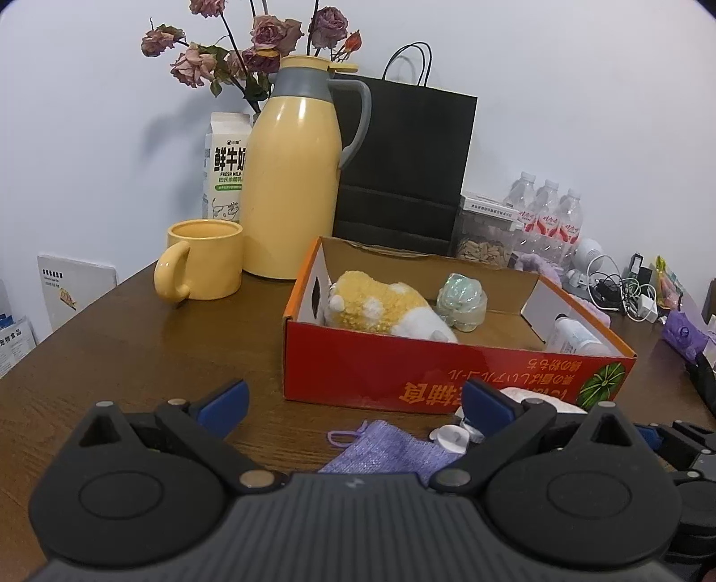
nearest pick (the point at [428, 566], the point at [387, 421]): point at [428, 566]
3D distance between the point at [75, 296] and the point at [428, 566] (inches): 46
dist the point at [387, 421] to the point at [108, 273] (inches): 35
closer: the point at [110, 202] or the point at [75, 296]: point at [110, 202]
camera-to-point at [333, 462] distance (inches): 7
